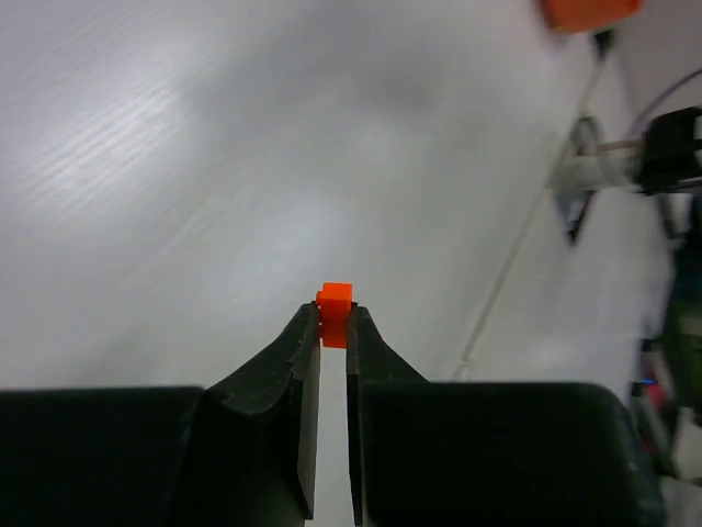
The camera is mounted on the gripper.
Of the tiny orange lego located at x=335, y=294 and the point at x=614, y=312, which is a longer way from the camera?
The more distant is the point at x=614, y=312.
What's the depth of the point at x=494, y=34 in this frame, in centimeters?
Looks like 50.6 cm.
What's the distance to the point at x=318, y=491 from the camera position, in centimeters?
About 32.7 cm from the camera.
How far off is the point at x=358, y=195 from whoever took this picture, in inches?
The point at x=358, y=195 sits about 14.0 in away.
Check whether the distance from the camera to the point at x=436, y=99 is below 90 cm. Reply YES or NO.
YES
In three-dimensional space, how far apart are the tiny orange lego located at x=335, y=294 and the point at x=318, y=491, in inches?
It's about 9.9 in.
